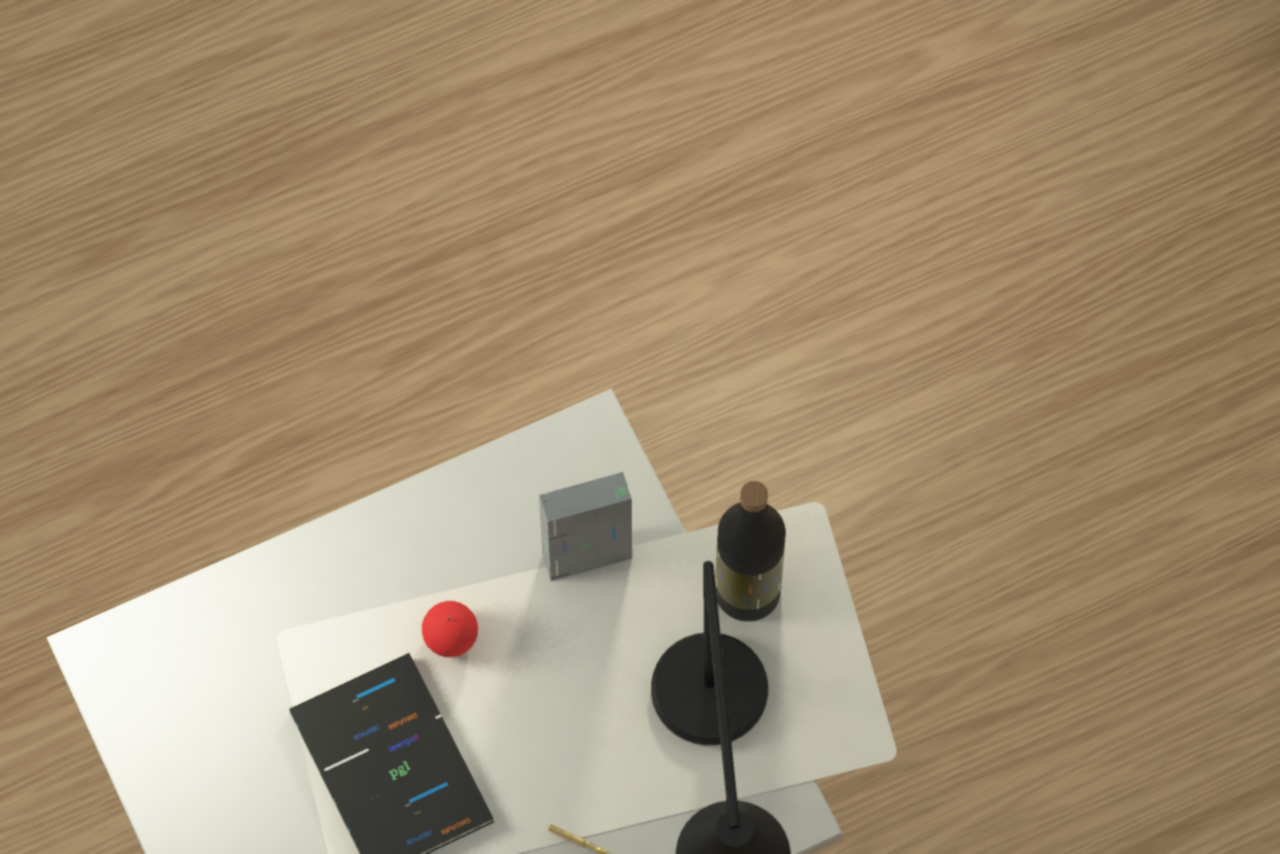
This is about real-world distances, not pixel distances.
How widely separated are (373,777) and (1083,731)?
48.65 inches

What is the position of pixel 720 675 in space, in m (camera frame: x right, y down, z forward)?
(0.086, 0.266, 4.610)

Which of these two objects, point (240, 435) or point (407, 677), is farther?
point (240, 435)

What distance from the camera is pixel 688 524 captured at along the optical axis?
5817 mm

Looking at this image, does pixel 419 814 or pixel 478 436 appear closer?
pixel 419 814

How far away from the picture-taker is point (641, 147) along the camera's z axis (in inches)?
237.60

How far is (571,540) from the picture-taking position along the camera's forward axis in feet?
15.911

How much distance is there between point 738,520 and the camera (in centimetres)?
472.6

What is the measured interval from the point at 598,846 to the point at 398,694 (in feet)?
0.942

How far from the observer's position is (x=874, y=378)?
19.355 ft

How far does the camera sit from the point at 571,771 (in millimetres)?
4862

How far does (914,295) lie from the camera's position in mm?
5947

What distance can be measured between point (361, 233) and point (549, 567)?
46.72 inches

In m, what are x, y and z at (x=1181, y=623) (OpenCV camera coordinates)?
(0.725, 0.263, 5.762)

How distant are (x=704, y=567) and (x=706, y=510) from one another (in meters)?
1.138

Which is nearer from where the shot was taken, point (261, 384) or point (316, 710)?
point (316, 710)

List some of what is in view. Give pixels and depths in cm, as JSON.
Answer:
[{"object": "box", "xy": [586, 526], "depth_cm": 482.4}, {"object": "book", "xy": [391, 762], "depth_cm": 485.0}]

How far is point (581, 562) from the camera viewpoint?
193.80 inches
